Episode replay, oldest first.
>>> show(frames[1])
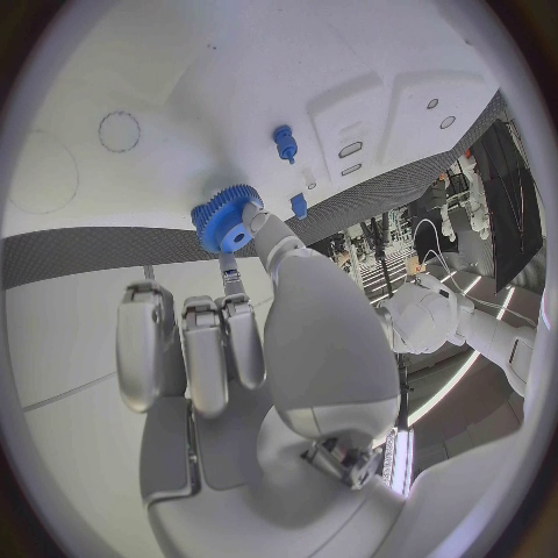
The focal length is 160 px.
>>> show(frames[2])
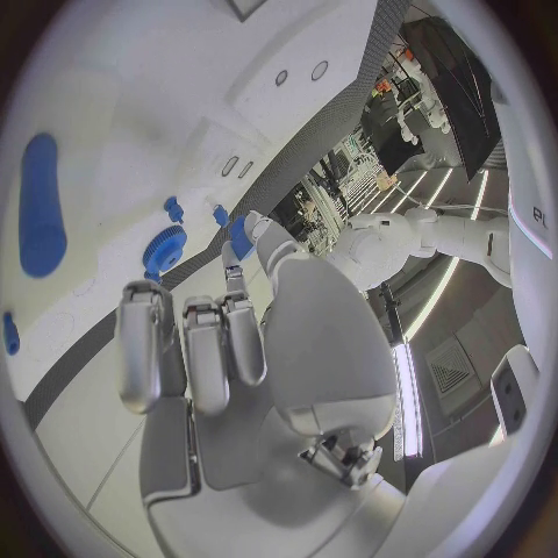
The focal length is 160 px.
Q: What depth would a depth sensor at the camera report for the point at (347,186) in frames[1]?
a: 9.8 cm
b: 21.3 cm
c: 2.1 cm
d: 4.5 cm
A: b
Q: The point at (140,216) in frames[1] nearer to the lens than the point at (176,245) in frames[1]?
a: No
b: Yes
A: b
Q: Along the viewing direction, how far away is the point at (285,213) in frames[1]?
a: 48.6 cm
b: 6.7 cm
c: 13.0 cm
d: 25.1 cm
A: d
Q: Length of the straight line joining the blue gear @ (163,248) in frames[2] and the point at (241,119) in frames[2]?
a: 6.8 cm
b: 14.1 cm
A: b
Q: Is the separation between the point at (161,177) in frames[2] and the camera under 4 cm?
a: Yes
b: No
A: b
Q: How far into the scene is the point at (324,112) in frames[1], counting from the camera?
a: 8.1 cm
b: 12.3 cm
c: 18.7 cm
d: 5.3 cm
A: a
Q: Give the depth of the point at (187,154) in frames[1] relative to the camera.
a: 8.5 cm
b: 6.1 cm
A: a
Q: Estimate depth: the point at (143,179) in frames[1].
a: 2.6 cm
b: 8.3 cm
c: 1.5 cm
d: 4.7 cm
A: b
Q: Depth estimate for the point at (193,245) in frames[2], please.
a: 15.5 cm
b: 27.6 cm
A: b
